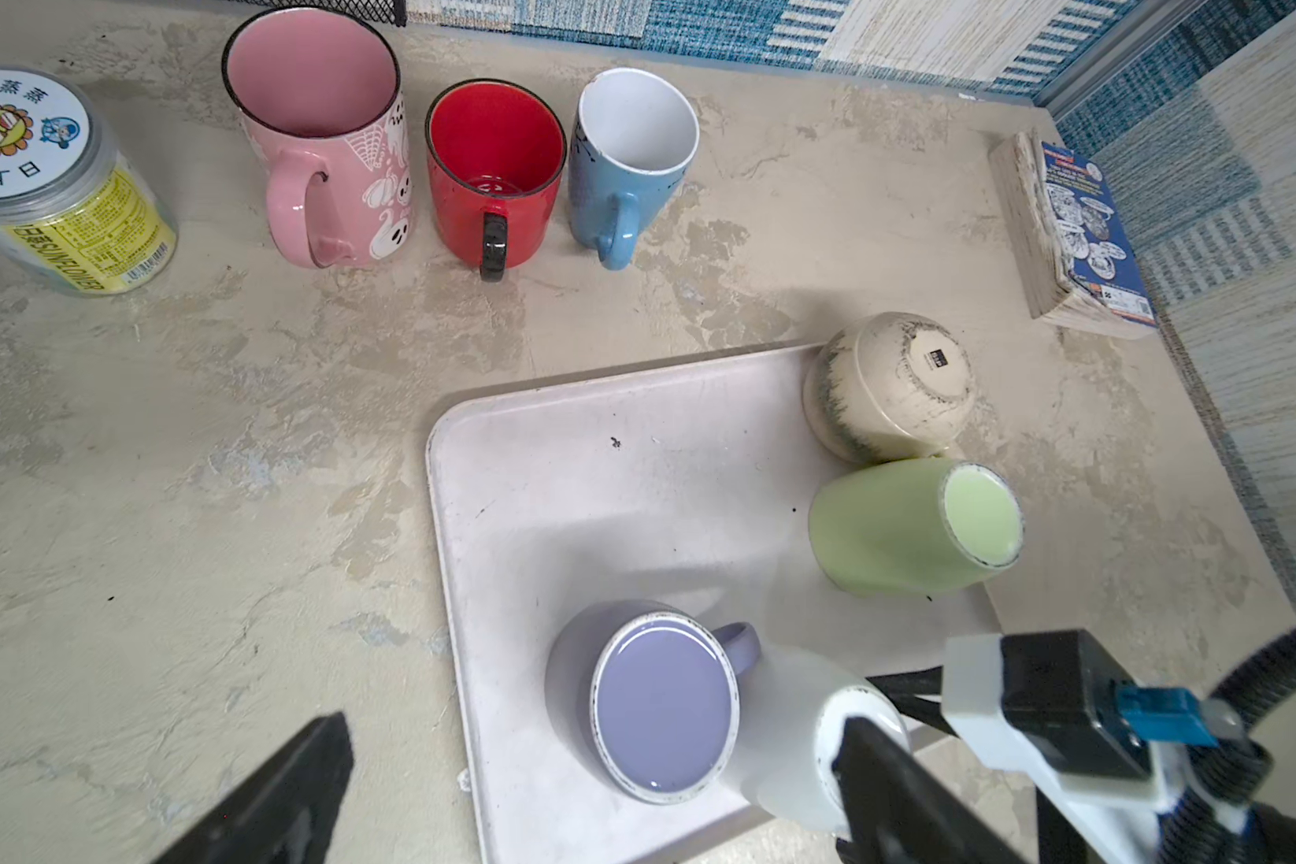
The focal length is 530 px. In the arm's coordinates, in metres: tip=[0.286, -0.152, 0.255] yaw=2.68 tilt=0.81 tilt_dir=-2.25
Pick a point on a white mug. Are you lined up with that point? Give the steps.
White mug: pixel (799, 695)
Going straight down, the gripper lands at: (497, 616)
Offset right in the image ≈ 0.141 m
Offset up in the image ≈ -0.032 m
Image right, in the arm's axes = (cos(yaw), sin(yaw)) = (cos(2.68), sin(2.68)) = (-0.895, 0.445)
Image up, in the arm's axes = (-sin(yaw), cos(yaw)) = (-0.445, -0.895)
Move = offset right × image right + offset up × image up = 0.141 × (-0.895, 0.445) + (-0.032) × (-0.445, -0.895) = (-0.112, 0.091) m
New position = tip + move = (0.286, -0.152) + (-0.112, 0.091) = (0.174, -0.061) m
Distance to move = √((-0.112)² + 0.091²) = 0.144 m
Lined up (within 0.02 m)? 0.144 ≥ 0.02, so no
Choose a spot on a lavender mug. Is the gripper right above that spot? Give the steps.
Lavender mug: pixel (642, 676)
Going straight down, the gripper lands at: (497, 616)
Offset right in the image ≈ 0.062 m
Offset up in the image ≈ -0.022 m
Image right, in the arm's axes = (cos(yaw), sin(yaw)) = (cos(2.68), sin(2.68)) = (-0.895, 0.445)
Image up, in the arm's axes = (-sin(yaw), cos(yaw)) = (-0.445, -0.895)
Move = offset right × image right + offset up × image up = 0.062 × (-0.895, 0.445) + (-0.022) × (-0.445, -0.895) = (-0.046, 0.047) m
New position = tip + move = (0.286, -0.152) + (-0.046, 0.047) = (0.240, -0.105) m
Distance to move = √((-0.046)² + 0.047²) = 0.066 m
Lined up (within 0.02 m)? 0.066 ≥ 0.02, so no
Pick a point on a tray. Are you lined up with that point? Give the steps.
Tray: pixel (636, 485)
Going straight down, the gripper lands at: (497, 616)
Offset right in the image ≈ 0.091 m
Offset up in the image ≈ 0.078 m
Image right, in the arm's axes = (cos(yaw), sin(yaw)) = (cos(2.68), sin(2.68)) = (-0.895, 0.445)
Image up, in the arm's axes = (-sin(yaw), cos(yaw)) = (-0.445, -0.895)
Move = offset right × image right + offset up × image up = 0.091 × (-0.895, 0.445) + 0.078 × (-0.445, -0.895) = (-0.116, -0.029) m
New position = tip + move = (0.286, -0.152) + (-0.116, -0.029) = (0.170, -0.181) m
Distance to move = √((-0.116)² + (-0.029)²) = 0.120 m
Lined up (within 0.02 m)? 0.120 ≥ 0.02, so no
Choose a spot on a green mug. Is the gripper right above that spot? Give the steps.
Green mug: pixel (915, 524)
Going straight down, the gripper lands at: (497, 616)
Offset right in the image ≈ 0.232 m
Offset up in the image ≈ 0.046 m
Image right, in the arm's axes = (cos(yaw), sin(yaw)) = (cos(2.68), sin(2.68)) = (-0.895, 0.445)
Image up, in the arm's axes = (-sin(yaw), cos(yaw)) = (-0.445, -0.895)
Move = offset right × image right + offset up × image up = 0.232 × (-0.895, 0.445) + 0.046 × (-0.445, -0.895) = (-0.228, 0.062) m
New position = tip + move = (0.286, -0.152) + (-0.228, 0.062) = (0.058, -0.090) m
Distance to move = √((-0.228)² + 0.062²) = 0.236 m
Lined up (within 0.02 m)? 0.236 ≥ 0.02, so no
